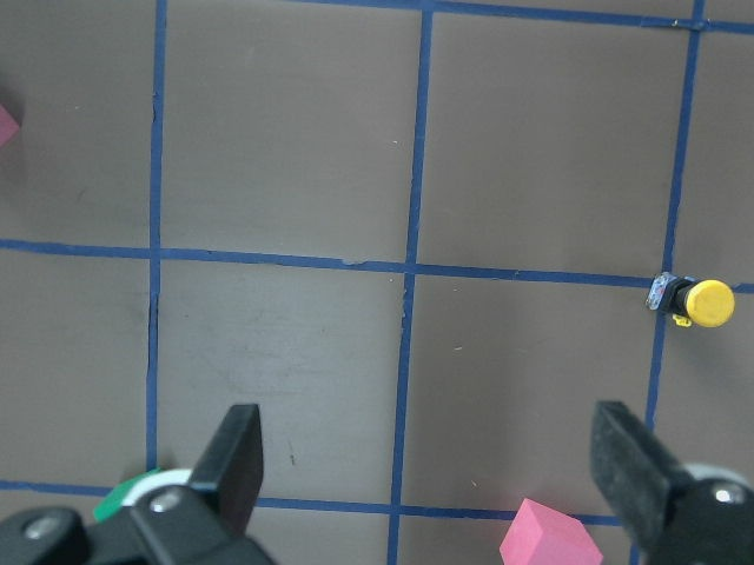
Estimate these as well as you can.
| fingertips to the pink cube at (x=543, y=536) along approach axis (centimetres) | 27.6 |
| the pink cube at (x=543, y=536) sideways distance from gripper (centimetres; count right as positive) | 11.8 |
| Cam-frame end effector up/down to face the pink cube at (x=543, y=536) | down |
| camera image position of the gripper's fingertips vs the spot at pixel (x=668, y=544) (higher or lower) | higher |
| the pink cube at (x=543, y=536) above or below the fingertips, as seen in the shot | below |
